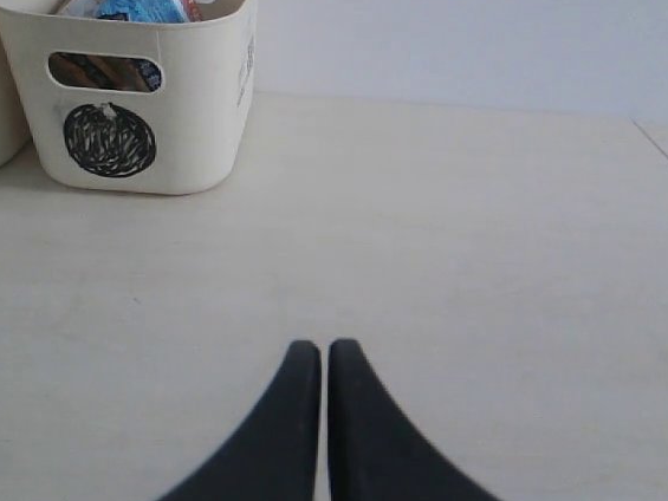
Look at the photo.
In camera coordinates, the surface at (170,21) has a depth of 48.7cm.
The camera depth at the surface at (111,280) is 39.2cm.
Judging by eye, the surface at (559,64) is 62.4cm from the camera.
The depth of the surface at (474,398) is 33.6cm.
The z-distance from the camera to the surface at (388,333) is 37.1cm.
The straight-line distance between the surface at (111,280) and the surface at (559,64) is 50.6cm.
